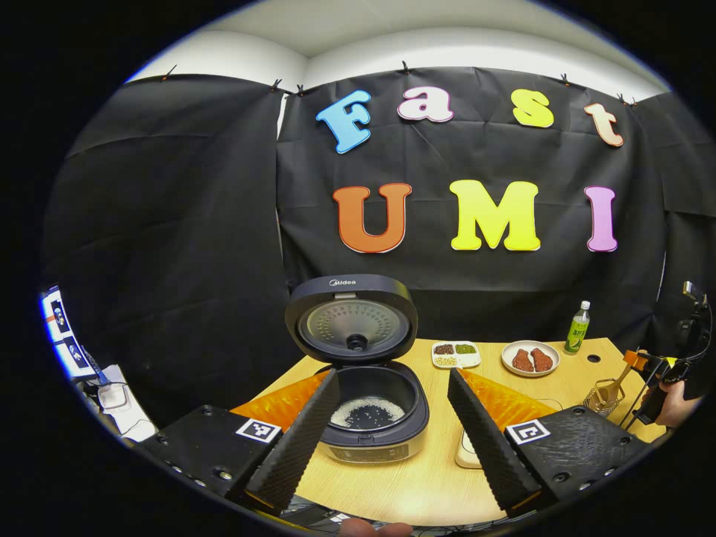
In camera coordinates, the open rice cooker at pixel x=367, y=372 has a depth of 43.6 centimeters.
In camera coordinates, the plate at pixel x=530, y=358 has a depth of 52.1 centimeters.
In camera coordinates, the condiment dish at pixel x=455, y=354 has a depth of 64.3 centimeters.
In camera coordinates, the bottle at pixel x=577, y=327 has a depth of 46.9 centimeters.
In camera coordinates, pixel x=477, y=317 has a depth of 78.2 centimeters.
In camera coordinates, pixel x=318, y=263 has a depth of 101.2 centimeters.
